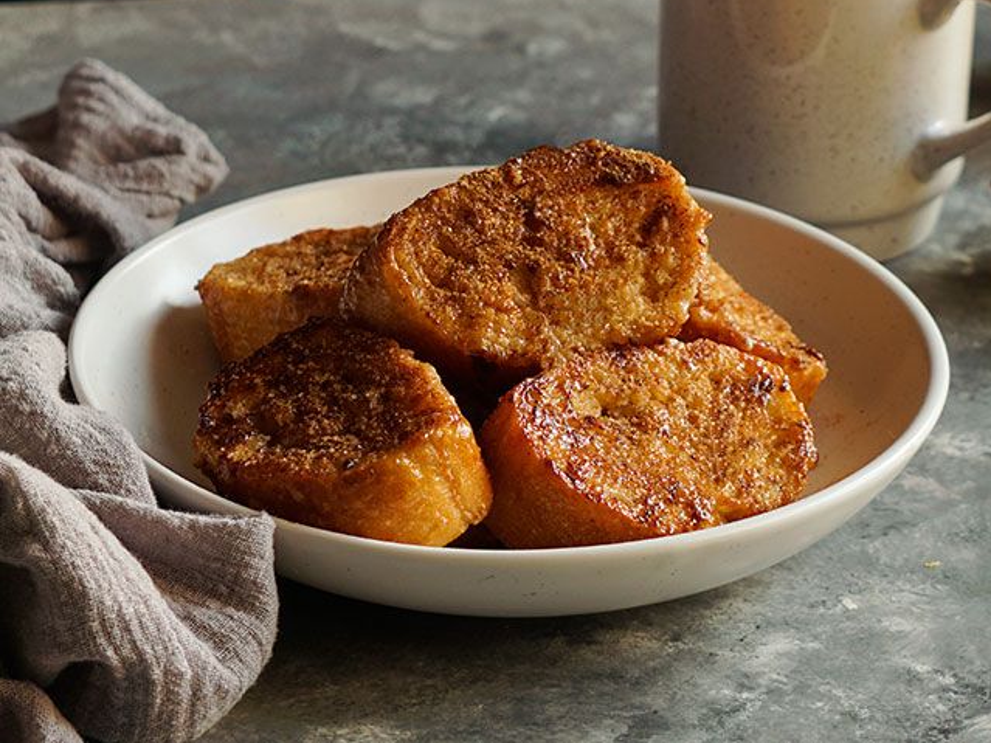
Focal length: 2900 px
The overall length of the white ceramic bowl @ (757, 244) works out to 21 centimetres.
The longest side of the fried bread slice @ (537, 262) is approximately 9 centimetres.
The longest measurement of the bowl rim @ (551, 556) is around 19 centimetres.
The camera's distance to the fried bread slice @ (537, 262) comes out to 66 centimetres.
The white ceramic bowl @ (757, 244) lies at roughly 75 centimetres from the camera.
